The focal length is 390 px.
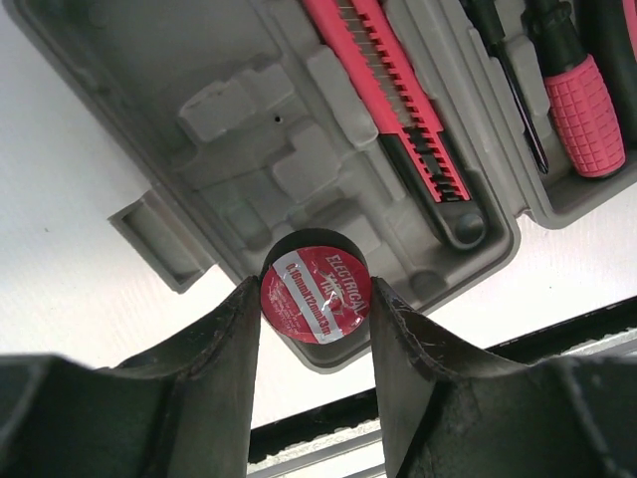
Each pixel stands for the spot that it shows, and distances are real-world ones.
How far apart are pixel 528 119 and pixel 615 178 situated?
5.5 centimetres

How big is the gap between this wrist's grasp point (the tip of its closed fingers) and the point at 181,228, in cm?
6.0

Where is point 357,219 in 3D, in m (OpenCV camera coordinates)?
(0.017, -0.009, 0.179)

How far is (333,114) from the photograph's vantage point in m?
0.161

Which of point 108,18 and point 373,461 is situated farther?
point 373,461

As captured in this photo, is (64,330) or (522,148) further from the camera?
(64,330)

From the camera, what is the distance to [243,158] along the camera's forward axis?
0.165 metres

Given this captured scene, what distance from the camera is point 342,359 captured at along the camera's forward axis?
0.637 ft

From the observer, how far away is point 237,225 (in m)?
0.176

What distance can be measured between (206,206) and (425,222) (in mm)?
106

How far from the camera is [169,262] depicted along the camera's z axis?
15.8 cm

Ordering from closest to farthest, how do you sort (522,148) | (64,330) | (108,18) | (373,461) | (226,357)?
(226,357)
(108,18)
(522,148)
(64,330)
(373,461)

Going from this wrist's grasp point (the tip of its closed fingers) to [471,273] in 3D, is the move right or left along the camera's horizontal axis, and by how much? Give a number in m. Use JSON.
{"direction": "right", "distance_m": 0.076}

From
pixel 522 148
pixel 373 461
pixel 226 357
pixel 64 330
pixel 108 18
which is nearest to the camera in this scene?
pixel 226 357

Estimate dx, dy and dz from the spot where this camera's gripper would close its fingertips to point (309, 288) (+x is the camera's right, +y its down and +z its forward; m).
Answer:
(-0.002, -0.002, -0.014)

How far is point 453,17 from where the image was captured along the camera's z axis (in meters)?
0.147

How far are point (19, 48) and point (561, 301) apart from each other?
296 millimetres

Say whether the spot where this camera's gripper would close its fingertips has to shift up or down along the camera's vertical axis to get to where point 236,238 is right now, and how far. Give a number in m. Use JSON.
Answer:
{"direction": "up", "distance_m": 0.019}

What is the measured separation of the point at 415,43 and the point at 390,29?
0.011 meters

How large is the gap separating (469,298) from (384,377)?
124 mm

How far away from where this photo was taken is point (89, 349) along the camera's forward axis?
0.645 feet

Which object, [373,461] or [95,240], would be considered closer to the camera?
[95,240]

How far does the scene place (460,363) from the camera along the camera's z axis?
70mm

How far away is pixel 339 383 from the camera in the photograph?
228 mm

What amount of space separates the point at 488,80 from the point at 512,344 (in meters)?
0.161

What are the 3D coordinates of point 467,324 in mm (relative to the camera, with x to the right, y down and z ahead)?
(85, 49, 226)

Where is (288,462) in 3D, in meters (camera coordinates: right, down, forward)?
(-0.021, 0.140, 0.241)
